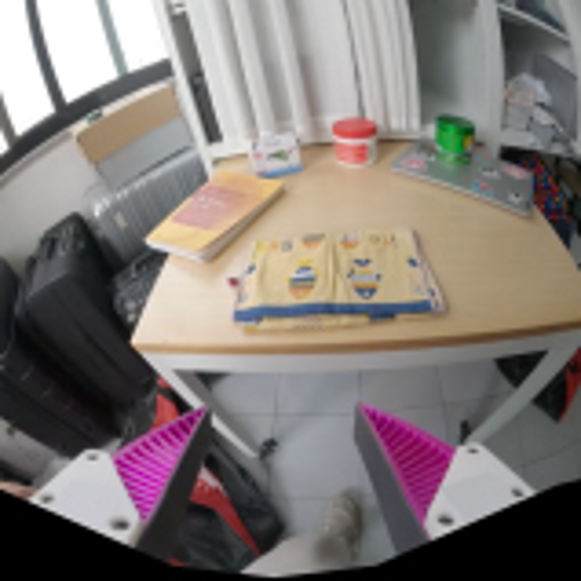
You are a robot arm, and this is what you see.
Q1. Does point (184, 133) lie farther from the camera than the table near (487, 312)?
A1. Yes.

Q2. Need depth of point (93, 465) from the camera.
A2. I'd estimate 8.0 centimetres.

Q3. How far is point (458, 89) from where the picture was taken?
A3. That's 73.4 centimetres.

